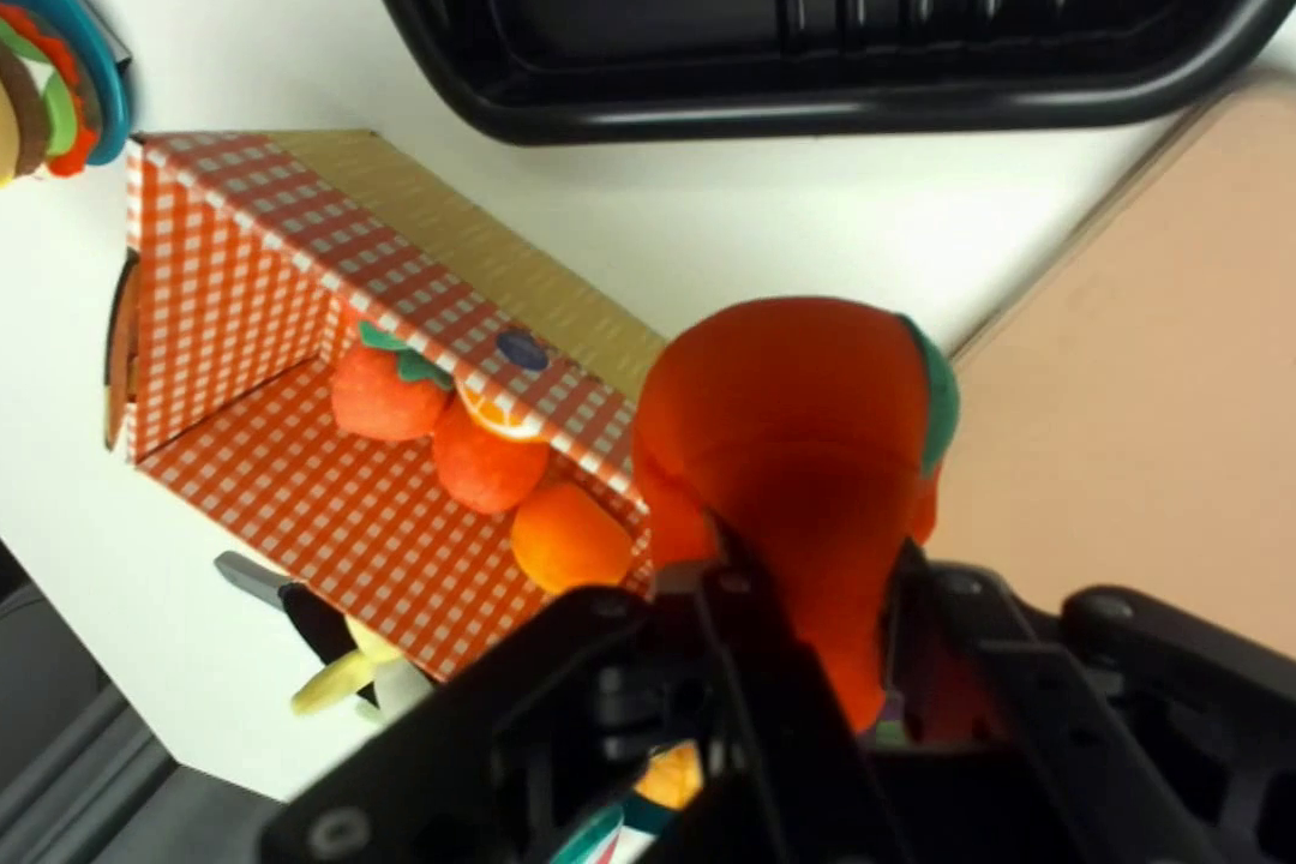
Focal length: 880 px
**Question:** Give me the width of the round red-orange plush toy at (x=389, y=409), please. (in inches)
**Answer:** 1.9 in

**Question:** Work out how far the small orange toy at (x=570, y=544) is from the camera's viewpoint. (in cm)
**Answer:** 38.7 cm

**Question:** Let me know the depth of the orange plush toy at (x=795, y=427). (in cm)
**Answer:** 13.9 cm

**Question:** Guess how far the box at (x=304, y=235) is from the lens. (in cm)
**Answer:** 27.3 cm

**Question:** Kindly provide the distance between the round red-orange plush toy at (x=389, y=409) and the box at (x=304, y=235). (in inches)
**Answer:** 4.5 in

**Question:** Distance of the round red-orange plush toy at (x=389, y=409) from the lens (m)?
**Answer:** 0.375 m

